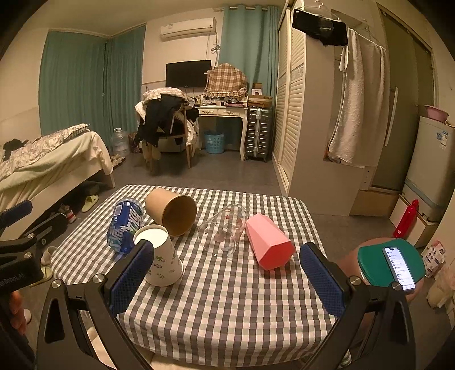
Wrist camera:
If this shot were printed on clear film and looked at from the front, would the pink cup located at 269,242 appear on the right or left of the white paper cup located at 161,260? right
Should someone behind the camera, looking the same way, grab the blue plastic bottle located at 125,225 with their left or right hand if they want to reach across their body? right
